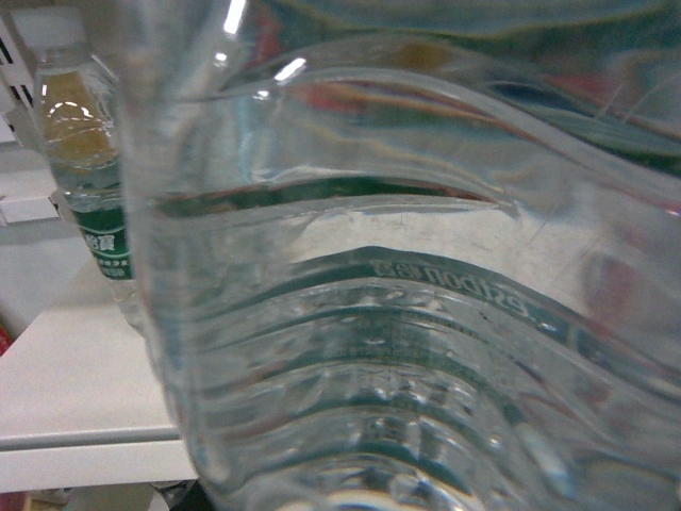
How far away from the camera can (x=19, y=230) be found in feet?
1.857

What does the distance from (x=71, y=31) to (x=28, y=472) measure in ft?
0.888

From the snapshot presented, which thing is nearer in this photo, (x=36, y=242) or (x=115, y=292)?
(x=115, y=292)

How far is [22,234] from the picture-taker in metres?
0.569

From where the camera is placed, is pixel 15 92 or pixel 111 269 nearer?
pixel 111 269

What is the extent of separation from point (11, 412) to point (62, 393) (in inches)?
1.24

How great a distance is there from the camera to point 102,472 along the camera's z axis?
0.271m

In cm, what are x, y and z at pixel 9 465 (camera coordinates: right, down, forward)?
(-21.8, 12.8, 27.2)

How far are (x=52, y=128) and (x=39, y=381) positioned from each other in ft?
0.618

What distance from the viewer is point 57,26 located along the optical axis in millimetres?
226

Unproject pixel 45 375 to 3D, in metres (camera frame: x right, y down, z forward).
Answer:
(-0.231, 0.083, 0.321)

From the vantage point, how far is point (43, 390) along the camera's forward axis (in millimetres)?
308

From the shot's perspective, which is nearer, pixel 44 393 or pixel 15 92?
pixel 44 393

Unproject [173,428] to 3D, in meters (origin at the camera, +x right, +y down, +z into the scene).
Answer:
(-0.110, 0.103, 0.267)

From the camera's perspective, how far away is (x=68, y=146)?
0.256 m

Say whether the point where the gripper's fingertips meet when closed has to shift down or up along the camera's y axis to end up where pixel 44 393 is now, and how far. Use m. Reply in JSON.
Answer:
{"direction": "down", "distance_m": 0.069}

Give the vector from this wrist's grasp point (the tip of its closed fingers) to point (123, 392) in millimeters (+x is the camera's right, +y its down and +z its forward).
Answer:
(-167, 66, 196)

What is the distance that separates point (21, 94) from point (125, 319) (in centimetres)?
32.1

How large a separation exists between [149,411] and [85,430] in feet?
0.131

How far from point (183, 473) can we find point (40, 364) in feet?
0.525

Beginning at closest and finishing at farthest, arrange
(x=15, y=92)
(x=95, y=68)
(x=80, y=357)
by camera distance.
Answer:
(x=95, y=68) → (x=80, y=357) → (x=15, y=92)

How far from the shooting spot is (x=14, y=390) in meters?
0.311

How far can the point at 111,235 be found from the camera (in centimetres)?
28.0

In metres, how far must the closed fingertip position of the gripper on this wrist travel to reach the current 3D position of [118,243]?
0.247

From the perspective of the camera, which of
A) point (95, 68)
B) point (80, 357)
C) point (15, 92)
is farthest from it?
point (15, 92)

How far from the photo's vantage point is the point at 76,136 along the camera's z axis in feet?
0.830
